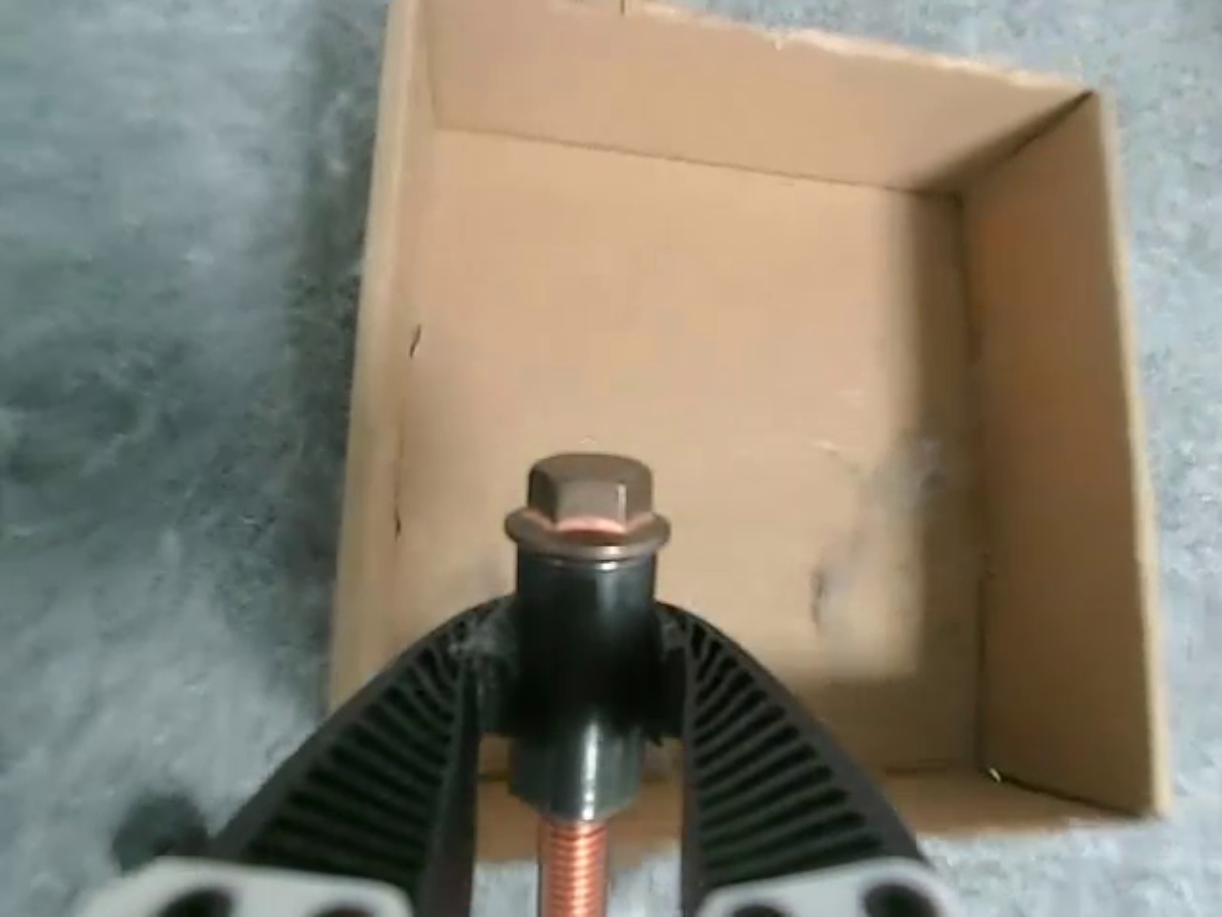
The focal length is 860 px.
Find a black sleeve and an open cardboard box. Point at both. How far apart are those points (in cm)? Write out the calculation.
Black sleeve: pixel (577, 698), depth ≈ 10.9 cm
Open cardboard box: pixel (422, 383), depth ≈ 19.7 cm
Offset in the image plane ≈ 6.3 cm
Depth offset = 19.7 - 10.9 = 8.8 cm
Straight-line distance = √(offset in the image plane² + depth offset²) = √(6.3² + 8.8²) = 10.8 cm
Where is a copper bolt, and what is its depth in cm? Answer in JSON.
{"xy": [587, 501], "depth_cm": 10.7}
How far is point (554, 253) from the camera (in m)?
0.210
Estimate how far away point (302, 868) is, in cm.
7.7
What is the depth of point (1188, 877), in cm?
21.7
